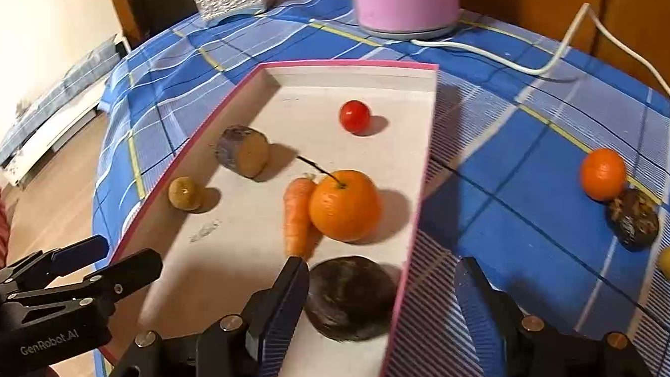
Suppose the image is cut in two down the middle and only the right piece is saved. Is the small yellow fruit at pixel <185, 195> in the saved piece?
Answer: no
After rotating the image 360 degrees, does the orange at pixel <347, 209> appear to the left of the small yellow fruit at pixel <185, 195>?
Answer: no
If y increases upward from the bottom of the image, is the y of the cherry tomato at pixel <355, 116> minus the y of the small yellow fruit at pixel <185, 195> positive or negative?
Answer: positive
